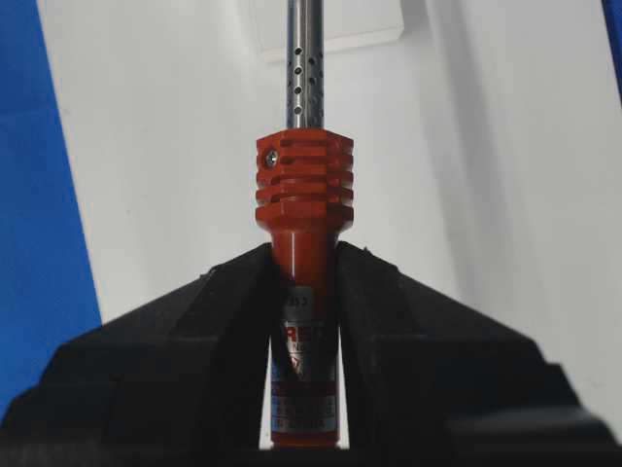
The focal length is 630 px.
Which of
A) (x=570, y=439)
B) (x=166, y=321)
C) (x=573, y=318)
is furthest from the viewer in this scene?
(x=573, y=318)

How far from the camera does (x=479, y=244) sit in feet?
0.836

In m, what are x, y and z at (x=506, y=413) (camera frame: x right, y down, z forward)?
(0.022, 0.019, 0.069)

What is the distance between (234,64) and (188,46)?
20 millimetres

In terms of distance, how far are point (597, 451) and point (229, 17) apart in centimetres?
23.2

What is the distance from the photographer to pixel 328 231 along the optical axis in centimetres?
15.0

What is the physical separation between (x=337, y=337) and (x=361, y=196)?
0.114 m

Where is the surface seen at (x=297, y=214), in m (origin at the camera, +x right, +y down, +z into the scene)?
(-0.002, -0.007, 0.146)

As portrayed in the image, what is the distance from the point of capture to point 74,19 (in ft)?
0.840

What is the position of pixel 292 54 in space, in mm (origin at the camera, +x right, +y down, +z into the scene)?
(-4, -47, 158)

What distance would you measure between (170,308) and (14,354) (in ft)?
0.648

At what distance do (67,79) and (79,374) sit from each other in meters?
0.209

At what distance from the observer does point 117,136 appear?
25.5cm

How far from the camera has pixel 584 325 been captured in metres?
0.254

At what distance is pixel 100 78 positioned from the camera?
10.07 inches

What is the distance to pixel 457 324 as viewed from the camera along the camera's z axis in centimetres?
9.2

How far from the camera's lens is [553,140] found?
0.256m

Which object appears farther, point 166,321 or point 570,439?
point 166,321

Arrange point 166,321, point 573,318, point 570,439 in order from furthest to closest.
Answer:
point 573,318
point 166,321
point 570,439

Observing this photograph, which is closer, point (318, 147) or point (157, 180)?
point (318, 147)

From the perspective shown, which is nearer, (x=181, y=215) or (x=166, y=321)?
(x=166, y=321)

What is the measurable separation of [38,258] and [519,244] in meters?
0.197

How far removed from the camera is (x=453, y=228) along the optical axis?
0.255 m
